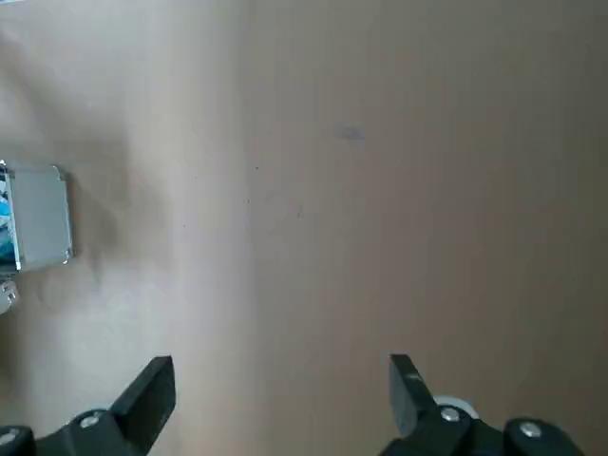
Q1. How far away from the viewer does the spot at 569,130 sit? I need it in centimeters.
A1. 56.5 centimeters

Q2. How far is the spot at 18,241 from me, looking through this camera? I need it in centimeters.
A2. 51.1 centimeters

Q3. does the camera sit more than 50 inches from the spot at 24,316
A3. no

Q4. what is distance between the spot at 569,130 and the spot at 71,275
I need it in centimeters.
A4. 84.9 centimeters

